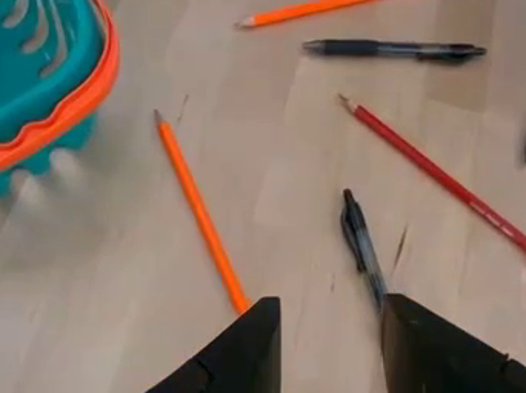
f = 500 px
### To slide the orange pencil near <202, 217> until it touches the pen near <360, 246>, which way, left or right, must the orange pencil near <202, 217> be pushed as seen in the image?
right

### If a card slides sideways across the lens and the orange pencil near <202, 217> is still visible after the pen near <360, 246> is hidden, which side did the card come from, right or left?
right

